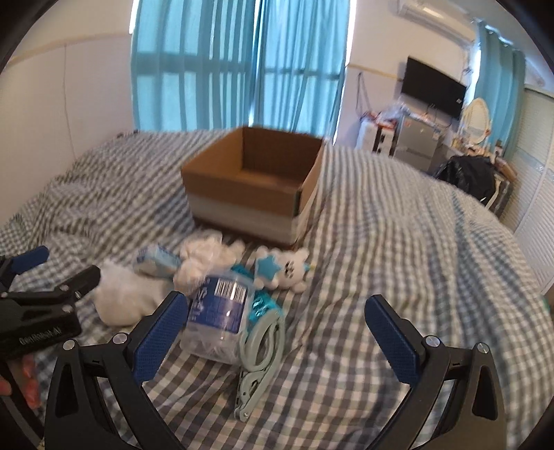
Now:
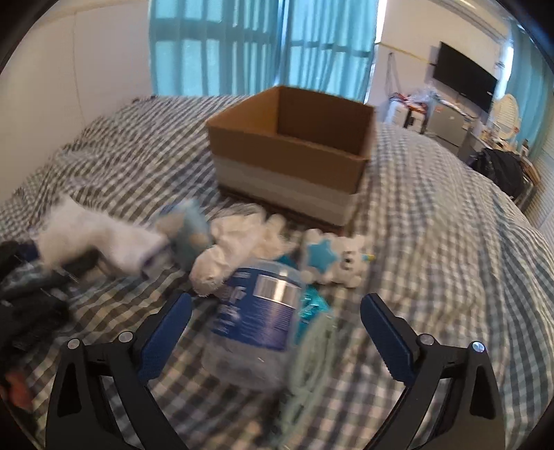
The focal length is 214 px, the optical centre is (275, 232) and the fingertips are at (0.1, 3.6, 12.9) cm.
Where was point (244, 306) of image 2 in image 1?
[208, 301]
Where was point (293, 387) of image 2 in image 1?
[248, 365]
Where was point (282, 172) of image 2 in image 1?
[239, 205]
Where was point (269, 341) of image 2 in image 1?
[225, 325]
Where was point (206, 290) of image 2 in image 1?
[186, 292]
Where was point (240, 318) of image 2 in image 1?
[205, 309]
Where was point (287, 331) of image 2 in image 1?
[238, 319]
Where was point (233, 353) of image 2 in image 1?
[201, 333]
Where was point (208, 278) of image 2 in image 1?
[183, 284]
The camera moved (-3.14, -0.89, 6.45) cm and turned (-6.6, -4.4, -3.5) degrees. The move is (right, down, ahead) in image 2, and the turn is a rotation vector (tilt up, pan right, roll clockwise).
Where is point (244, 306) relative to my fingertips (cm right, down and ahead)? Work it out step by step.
Same point in image 1: (208, 301)
Lens distortion: small
Corrected for the turn = (208, 301) rotated by (6.6, 4.4, 3.5) degrees = (224, 270)
Disparity in y = 270 - 306 = -36 px
Pixels from centre = 270 - 232 = 38 px
Depth = (focal length · move down - pixels from centre · move ahead) / disparity = (214 · (-0.89) - 38 · 6.45) / (-36) = (-190.46 - 245.1) / (-36) = -435.56 / (-36) = 12.1 cm
Right of the camera ≈ -1.8 cm
Down from the camera ≈ 4.4 cm
From the fingertips = (right, down, depth) - fingertips = (-1.8, 4.4, 12.1) - (0.1, 3.6, 12.9) = (-1.9, 0.8, -0.8) cm
Between the fingers? yes
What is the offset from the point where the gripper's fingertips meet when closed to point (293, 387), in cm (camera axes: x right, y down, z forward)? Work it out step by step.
Same point in image 1: (248, 365)
Lens distortion: too large to triangulate
Estimated depth ≈ 12.2 cm
Right of the camera ≈ 1.2 cm
Down from the camera ≈ 11.0 cm
From the fingertips = (right, down, depth) - fingertips = (1.2, 11.0, 12.2) - (0.1, 3.6, 12.9) = (1.1, 7.4, -0.7) cm
Between the fingers? no
